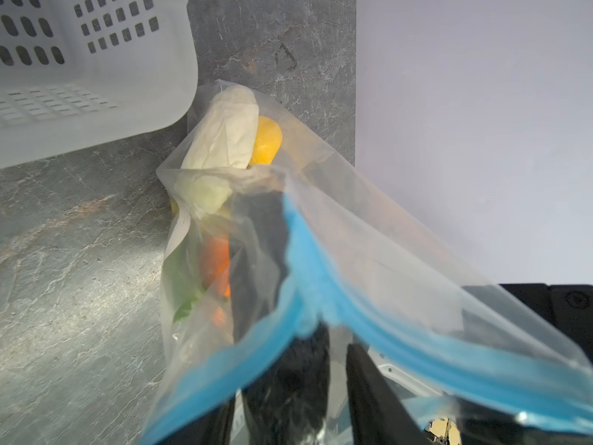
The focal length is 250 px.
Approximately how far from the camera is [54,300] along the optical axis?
20.6 centimetres

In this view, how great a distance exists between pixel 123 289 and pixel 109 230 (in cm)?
6.0

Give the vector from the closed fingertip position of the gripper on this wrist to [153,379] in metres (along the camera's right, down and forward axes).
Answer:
(-0.166, 0.125, 0.199)

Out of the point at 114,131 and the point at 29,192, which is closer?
the point at 114,131

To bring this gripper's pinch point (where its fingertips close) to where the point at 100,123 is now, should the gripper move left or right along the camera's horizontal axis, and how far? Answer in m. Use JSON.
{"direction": "left", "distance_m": 0.099}

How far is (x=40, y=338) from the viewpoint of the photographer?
0.20m

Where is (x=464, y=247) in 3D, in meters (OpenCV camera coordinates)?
(0.393, 0.056, 0.606)

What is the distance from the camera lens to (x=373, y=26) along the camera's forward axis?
0.51 metres

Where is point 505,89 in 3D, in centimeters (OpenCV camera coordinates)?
(37.4, -22.4, 46.1)

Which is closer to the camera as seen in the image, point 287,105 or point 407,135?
point 287,105

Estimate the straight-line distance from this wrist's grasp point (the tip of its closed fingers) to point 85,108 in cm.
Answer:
16.5

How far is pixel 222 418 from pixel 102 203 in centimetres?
22.2

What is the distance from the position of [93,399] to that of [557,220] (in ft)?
2.51

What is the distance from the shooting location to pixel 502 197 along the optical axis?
1.733 ft

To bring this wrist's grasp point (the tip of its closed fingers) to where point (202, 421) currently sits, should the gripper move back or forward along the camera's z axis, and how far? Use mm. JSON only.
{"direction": "back", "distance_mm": 34}

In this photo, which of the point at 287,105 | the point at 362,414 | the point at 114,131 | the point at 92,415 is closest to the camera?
the point at 362,414

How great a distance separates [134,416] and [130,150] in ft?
0.91

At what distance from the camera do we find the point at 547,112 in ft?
1.47

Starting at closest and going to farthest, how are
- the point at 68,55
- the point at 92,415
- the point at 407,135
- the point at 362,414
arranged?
the point at 362,414 → the point at 68,55 → the point at 92,415 → the point at 407,135

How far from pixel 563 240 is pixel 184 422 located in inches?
27.64

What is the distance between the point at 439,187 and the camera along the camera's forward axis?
1.900ft

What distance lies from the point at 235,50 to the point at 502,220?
593mm

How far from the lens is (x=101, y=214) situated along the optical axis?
0.22 m

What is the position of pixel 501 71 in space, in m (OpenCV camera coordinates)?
(0.362, -0.250, 0.455)

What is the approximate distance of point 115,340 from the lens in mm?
251

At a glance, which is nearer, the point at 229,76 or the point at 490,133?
the point at 229,76

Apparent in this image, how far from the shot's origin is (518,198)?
516 mm
